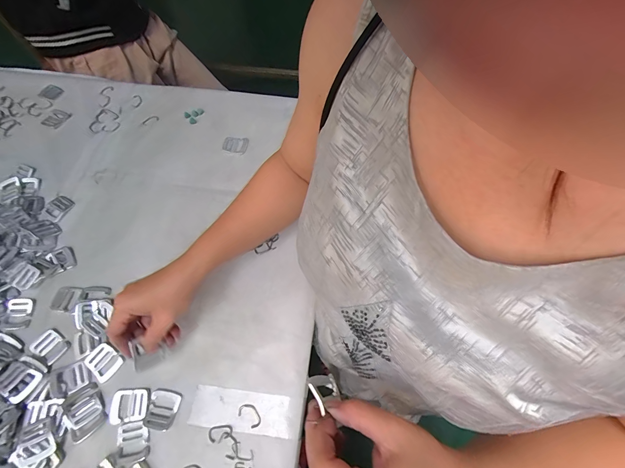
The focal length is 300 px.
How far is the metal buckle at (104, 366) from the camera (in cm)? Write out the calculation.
Edge pixels: (91, 372), (116, 351)
Real size: about 4.5 cm
Size in pixels = sqrt((116 - 91)^2 + (372 - 351)^2) = 33 px
Depth = focal length * real size / size in pixels = 300 * 4.5 / 33 = 40.9 cm
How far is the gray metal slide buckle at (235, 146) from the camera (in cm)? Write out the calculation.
Edge pixels: (222, 145), (248, 145)
Real size: about 4.9 cm
Size in pixels = 248 - 222 = 26 px
Depth = focal length * real size / size in pixels = 300 * 4.9 / 26 = 56.5 cm
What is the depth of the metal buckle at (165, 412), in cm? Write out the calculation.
Edge pixels: (168, 389), (157, 430)
Real size: about 5.5 cm
Size in pixels = sqrt((168 - 157)^2 + (430 - 389)^2) = 42 px
Depth = focal length * real size / size in pixels = 300 * 5.5 / 42 = 39.3 cm
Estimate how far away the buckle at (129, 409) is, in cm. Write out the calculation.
Edge pixels: (110, 406), (148, 406)
Real size: about 4.8 cm
Size in pixels = 148 - 110 = 38 px
Depth = focal length * real size / size in pixels = 300 * 4.8 / 38 = 37.9 cm
